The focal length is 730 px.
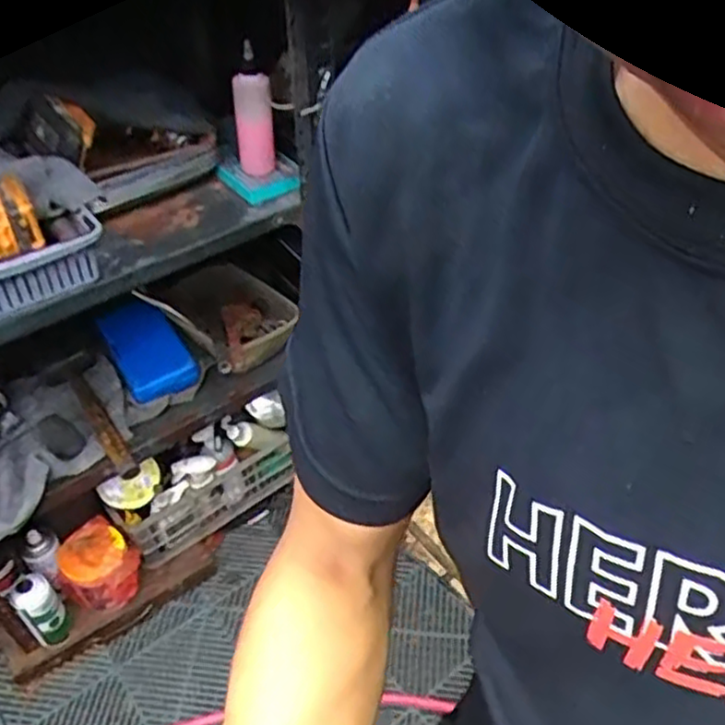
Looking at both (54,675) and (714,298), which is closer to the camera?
(714,298)

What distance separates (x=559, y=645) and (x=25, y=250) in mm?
770

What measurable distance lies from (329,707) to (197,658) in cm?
106.1

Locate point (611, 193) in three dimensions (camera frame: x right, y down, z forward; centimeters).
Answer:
(6.7, -4.6, 19.7)

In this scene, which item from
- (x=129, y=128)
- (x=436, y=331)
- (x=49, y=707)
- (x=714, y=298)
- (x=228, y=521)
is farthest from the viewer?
(x=228, y=521)

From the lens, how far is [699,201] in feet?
0.59

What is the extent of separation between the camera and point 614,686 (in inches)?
10.23

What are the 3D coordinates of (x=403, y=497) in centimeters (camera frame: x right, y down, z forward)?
(2.0, 6.7, 36.2)

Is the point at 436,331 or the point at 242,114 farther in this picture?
the point at 242,114

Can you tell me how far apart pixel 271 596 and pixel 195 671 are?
104.7 cm

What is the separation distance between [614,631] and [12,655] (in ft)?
4.29

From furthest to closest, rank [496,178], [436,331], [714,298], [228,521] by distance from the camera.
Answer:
[228,521] > [436,331] > [496,178] > [714,298]

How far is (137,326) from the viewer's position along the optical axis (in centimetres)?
131.3

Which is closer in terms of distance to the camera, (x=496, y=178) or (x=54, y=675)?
(x=496, y=178)

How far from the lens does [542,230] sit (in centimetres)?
21.9

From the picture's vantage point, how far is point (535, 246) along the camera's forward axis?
0.22m

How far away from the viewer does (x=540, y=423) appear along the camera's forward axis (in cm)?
23.1

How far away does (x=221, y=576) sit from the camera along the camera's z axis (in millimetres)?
1445

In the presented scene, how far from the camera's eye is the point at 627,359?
20.3 cm

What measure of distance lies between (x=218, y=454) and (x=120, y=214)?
0.55 meters

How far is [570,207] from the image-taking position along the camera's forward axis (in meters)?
0.21

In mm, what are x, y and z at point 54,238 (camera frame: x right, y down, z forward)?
(-376, -152, 891)

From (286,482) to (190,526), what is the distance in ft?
0.74
